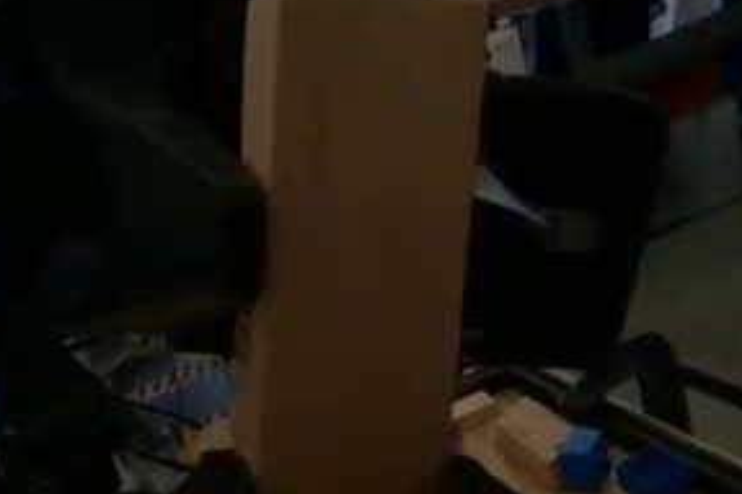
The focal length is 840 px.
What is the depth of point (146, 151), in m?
0.106
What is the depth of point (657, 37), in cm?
301.3
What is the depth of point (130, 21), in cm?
14.1
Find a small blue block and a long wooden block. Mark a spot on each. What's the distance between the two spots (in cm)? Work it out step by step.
Small blue block: pixel (655, 474), depth ≈ 52.4 cm
Long wooden block: pixel (363, 55), depth ≈ 8.8 cm
Offset across the image ≈ 26.1 cm
Depth offset = 52.4 - 8.8 = 43.6 cm
Distance = sqrt(offset across the image^2 + depth offset^2) = sqrt(26.1^2 + 43.6^2) = 50.8 cm
